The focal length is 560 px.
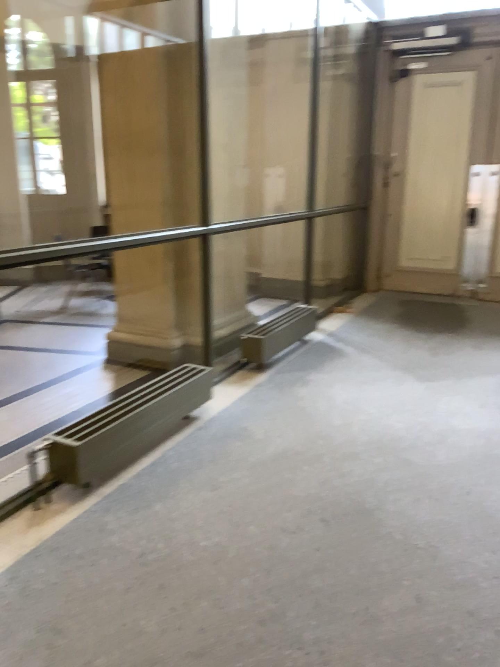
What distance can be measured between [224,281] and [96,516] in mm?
2768

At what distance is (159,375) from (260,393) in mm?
772

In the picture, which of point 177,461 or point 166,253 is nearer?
point 177,461

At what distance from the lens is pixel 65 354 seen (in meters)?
4.81

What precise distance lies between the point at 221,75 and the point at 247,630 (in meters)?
4.04

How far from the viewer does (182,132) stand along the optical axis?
425 centimetres

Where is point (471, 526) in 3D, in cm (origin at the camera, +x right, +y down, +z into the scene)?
(97, 85, 245)

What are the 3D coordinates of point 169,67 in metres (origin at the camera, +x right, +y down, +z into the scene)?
(-0.60, -1.94, 4.11)

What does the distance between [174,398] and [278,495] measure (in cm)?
88

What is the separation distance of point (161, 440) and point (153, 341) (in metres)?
1.50

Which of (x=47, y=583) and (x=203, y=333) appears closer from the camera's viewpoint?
(x=47, y=583)

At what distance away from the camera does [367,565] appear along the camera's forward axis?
2195 millimetres

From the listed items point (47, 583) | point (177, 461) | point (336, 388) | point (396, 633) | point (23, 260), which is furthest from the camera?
point (336, 388)

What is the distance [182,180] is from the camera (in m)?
4.34

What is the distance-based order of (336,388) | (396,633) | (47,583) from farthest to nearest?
(336,388) → (47,583) → (396,633)

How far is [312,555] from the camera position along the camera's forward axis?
2258mm

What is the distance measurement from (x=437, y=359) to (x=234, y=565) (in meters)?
3.03

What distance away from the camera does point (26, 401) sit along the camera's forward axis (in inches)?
152

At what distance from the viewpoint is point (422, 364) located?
455cm

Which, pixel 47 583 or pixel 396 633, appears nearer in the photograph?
pixel 396 633

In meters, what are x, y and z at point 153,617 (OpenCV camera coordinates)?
(-0.34, 0.99, 1.93)

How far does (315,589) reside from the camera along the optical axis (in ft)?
6.80

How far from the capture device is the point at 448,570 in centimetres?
217
